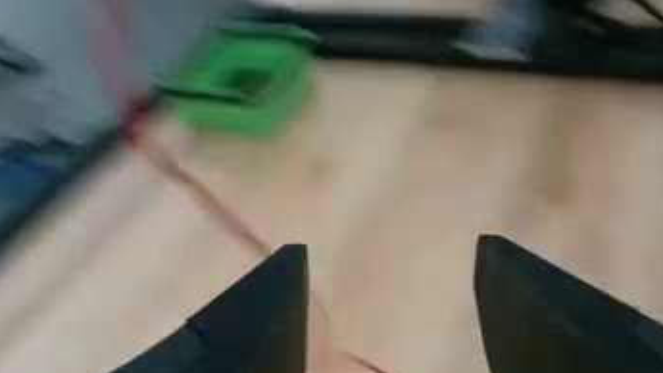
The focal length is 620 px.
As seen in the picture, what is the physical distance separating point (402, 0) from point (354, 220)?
34.3 cm

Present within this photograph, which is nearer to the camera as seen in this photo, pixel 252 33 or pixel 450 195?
pixel 450 195

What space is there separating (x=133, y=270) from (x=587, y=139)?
356 millimetres

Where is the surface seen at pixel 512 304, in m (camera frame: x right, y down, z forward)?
(0.025, 0.016, 0.087)

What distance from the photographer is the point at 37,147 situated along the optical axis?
81.44 inches

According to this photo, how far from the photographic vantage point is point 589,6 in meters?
0.50

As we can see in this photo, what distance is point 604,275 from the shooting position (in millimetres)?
377

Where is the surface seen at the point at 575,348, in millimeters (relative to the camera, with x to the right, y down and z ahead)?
(27, 18, 70)

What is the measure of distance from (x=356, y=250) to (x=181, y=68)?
0.28 metres

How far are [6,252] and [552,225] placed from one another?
1.381 ft

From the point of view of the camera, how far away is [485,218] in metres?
0.43

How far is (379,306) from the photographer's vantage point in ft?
1.29

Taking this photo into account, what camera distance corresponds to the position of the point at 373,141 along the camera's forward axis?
0.52m

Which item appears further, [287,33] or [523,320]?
[287,33]

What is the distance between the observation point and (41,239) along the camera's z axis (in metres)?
0.51

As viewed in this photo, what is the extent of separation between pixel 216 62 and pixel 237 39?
0.03m

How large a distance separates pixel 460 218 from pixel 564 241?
71mm

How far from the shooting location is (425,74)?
58.5 centimetres

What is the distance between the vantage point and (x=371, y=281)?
41.1 cm

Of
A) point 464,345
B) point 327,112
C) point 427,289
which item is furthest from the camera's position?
point 327,112

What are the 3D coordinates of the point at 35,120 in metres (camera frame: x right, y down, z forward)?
(-1.053, -0.237, 2.212)

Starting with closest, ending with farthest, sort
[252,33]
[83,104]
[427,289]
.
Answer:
[427,289]
[252,33]
[83,104]

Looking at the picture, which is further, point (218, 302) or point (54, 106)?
point (54, 106)
